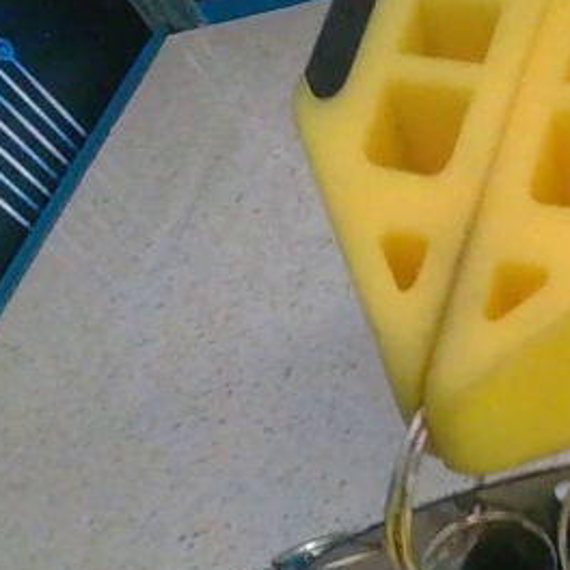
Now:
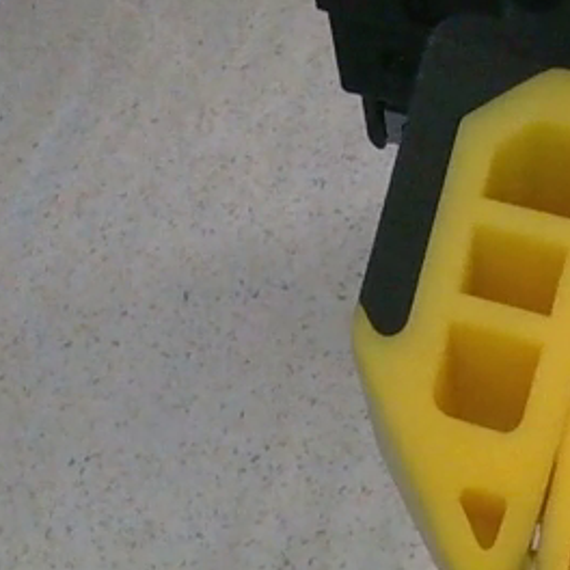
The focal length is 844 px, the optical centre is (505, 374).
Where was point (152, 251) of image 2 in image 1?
[255, 332]
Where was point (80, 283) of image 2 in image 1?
[190, 367]
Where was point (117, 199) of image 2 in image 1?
[223, 286]
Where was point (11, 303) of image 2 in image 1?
[127, 389]
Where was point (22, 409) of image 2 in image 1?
[136, 489]
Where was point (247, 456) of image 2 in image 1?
[349, 525]
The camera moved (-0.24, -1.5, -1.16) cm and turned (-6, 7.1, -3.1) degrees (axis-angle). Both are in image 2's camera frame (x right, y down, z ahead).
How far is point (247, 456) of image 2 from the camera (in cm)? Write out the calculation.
In image 1: (349, 525)
Lens distortion: small
Corrected for the turn = (349, 525) rotated by (6, -7.1, 3.1) degrees = (235, 427)
Disparity in y = 427 - 456 = -29 px
Pixels from centre = 427 - 374 = 53 px
Depth = (focal length * move down - pixels from centre * move ahead) / disparity = (844 * (-1.5) - 53 * (-1.16)) / (-29) = (-1266 - (-61.48)) / (-29) = -1204.52 / (-29) = 41.5 cm
